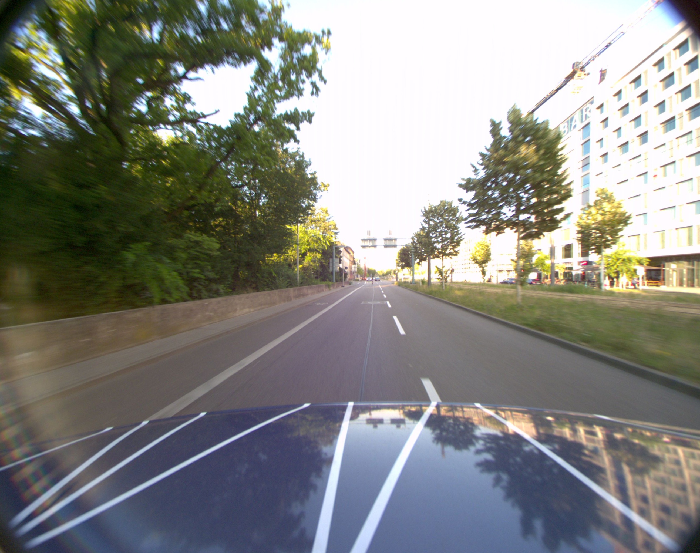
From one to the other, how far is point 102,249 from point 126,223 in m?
0.79

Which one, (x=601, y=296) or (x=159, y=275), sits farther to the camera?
(x=601, y=296)

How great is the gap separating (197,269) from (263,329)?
3.44 meters

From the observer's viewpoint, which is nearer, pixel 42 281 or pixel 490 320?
pixel 42 281

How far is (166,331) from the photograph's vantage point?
6242 millimetres

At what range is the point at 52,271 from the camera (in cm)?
486

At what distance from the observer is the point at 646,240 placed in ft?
111

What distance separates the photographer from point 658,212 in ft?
107

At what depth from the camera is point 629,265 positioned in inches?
1174

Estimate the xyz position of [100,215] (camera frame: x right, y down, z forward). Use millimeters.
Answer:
(-5892, -1497, 5770)

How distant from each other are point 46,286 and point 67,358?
5.84 feet

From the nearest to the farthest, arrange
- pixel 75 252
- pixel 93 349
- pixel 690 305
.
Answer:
pixel 93 349
pixel 75 252
pixel 690 305

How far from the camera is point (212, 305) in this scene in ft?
26.3

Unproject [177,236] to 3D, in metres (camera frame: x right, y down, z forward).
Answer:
(-7.15, -1.76, 10.12)

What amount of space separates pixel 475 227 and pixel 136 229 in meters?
11.1

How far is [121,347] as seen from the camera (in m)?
5.14

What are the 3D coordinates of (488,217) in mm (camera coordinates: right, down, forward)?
(5180, -2327, 9306)

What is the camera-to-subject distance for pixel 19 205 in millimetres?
4606

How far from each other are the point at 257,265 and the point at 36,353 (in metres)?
10.8

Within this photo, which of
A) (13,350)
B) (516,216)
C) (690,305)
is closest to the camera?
(13,350)

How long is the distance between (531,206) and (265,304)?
12132 mm

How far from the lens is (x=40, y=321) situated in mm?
4844

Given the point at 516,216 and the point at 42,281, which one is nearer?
the point at 42,281
